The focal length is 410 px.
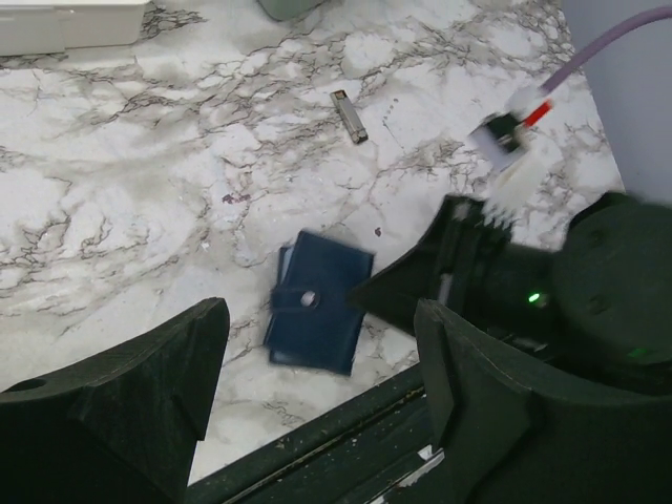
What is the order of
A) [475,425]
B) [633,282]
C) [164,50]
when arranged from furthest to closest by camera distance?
[164,50] → [633,282] → [475,425]

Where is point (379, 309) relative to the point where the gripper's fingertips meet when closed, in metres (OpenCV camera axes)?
(0.037, 0.020, 0.162)

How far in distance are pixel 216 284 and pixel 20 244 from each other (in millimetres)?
140

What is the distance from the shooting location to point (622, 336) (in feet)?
0.512

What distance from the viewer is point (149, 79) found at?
1.138 feet

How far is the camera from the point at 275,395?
0.353 m

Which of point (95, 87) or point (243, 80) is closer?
point (95, 87)

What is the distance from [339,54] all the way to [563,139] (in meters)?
0.353

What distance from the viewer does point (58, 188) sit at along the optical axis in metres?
0.306

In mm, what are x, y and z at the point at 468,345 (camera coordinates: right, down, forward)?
(31, 21, 97)

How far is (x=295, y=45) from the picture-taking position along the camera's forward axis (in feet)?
1.355

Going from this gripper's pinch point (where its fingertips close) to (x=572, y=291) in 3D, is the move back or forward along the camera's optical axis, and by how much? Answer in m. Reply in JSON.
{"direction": "forward", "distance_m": 0.020}

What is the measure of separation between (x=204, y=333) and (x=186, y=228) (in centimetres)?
23.9

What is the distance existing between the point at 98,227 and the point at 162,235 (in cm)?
4.6

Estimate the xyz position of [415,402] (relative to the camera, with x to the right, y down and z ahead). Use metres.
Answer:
(0.076, 0.147, 0.413)

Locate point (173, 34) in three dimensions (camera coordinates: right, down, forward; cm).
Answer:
(-14.7, -19.8, 36.2)

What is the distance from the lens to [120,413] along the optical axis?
7.8 cm

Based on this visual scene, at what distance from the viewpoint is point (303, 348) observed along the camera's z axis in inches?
13.30

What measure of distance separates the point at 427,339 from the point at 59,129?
1.070 feet

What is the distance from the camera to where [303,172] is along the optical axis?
1.298 feet

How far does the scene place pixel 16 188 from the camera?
0.968ft

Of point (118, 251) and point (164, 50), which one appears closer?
point (118, 251)

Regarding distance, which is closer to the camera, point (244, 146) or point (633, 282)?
point (633, 282)

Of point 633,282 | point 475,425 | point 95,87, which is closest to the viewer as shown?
point 475,425

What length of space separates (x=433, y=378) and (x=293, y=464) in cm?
27.6

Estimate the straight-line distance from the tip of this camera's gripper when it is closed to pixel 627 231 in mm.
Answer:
122

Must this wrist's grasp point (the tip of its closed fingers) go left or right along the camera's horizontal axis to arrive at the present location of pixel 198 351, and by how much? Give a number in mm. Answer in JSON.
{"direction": "left", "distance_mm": 34}
